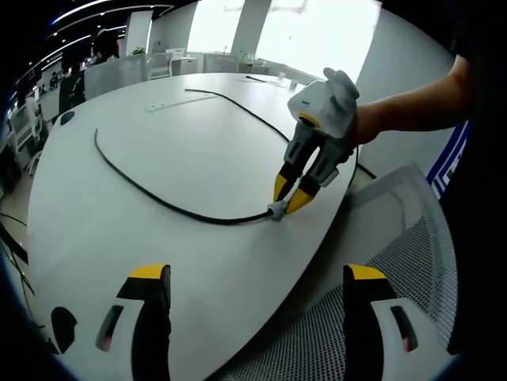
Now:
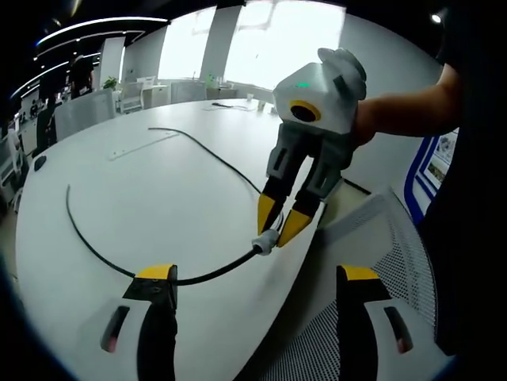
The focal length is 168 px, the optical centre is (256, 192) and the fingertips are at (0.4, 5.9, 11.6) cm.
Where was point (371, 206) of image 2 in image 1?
[396, 177]
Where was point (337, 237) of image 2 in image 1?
[363, 202]
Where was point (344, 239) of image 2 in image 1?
[370, 204]
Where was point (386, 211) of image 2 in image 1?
[411, 182]
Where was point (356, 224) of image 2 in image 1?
[381, 191]
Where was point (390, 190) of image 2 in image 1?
[414, 164]
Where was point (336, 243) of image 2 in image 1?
[362, 207]
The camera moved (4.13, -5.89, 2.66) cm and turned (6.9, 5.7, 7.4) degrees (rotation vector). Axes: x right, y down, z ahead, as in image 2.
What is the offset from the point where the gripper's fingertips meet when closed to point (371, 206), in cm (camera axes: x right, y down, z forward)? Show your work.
Match in image 1: (396, 177)
Lens distortion: too large to triangulate
Depth by eye ≈ 25.2 cm
Right of the camera ≈ 20.8 cm
Down from the camera ≈ 2.6 cm
Offset = (right, down, depth) − fingertips = (20.8, 2.6, 25.2) − (0.4, 5.9, 11.6) = (20.4, -3.3, 13.6) cm
Between the fingers? no
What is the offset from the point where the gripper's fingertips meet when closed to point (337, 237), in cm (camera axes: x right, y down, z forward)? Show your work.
Match in image 1: (363, 202)
Lens distortion: too large to triangulate
Depth by eye ≈ 29.8 cm
Right of the camera ≈ 16.1 cm
Down from the camera ≈ 9.0 cm
Offset = (right, down, depth) − fingertips = (16.1, 9.0, 29.8) − (0.4, 5.9, 11.6) = (15.7, 3.1, 18.2) cm
Between the fingers? no
